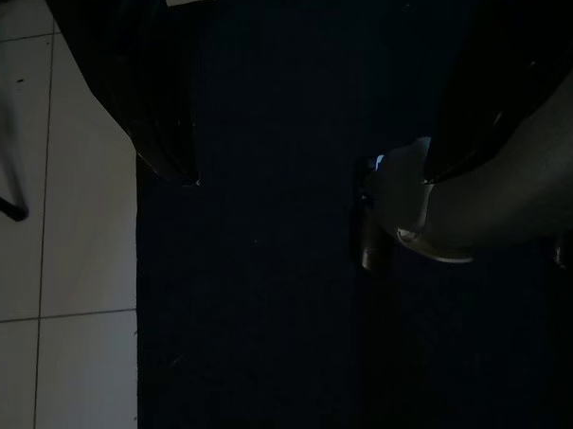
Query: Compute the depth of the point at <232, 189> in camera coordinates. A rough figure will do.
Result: approx. 61 centimeters
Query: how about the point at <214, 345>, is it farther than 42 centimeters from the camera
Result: yes
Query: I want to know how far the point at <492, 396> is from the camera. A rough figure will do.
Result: approx. 54 centimeters
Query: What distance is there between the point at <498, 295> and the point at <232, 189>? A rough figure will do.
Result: approx. 43 centimeters
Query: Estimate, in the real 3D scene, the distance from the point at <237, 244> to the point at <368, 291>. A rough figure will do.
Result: approx. 21 centimeters
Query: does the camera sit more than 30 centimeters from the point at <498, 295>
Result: yes
